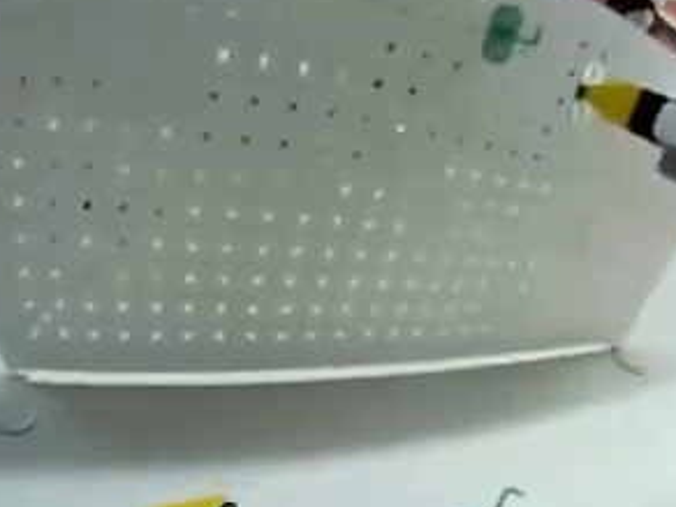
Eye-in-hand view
pixel (487, 489) distance from viewpoint (cm):
35.0
pixel (658, 68) depth (cm):
36.0
pixel (177, 105) camera distance (cm):
28.4
camera-to-pixel (489, 207) distance (cm):
39.2
pixel (246, 204) camera range (cm):
33.2
pixel (267, 316) camera range (cm):
38.5
Euclidean distance pixel (496, 362) to pixel (246, 204) (cm):
32.8
